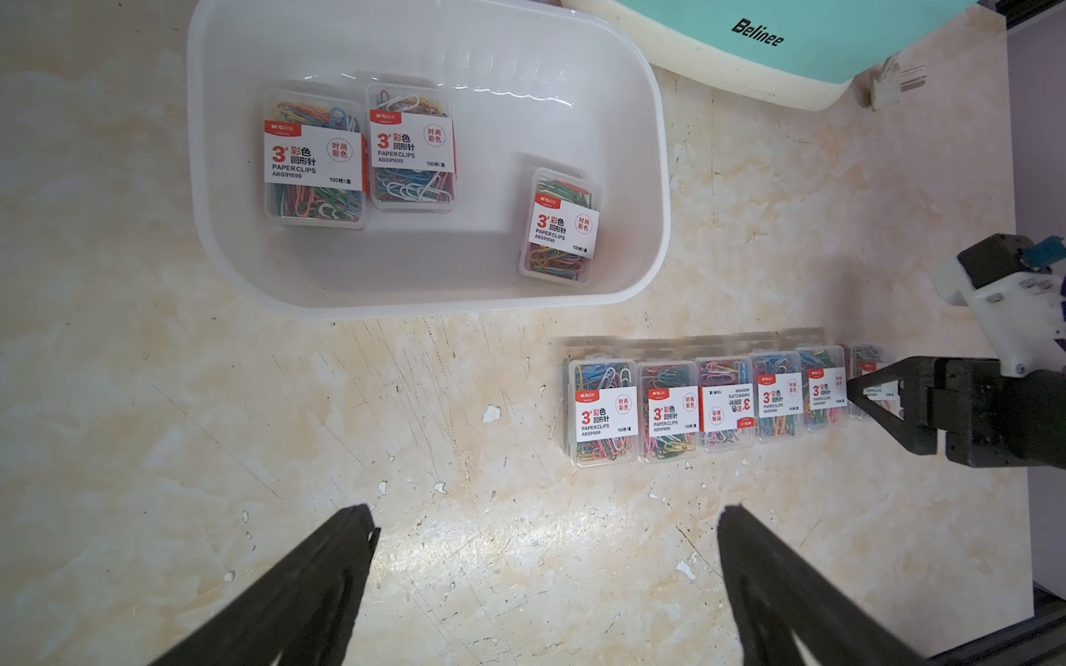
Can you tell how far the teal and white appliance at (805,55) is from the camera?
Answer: 28.8 cm
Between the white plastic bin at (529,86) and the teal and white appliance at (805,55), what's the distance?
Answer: 21.8 cm
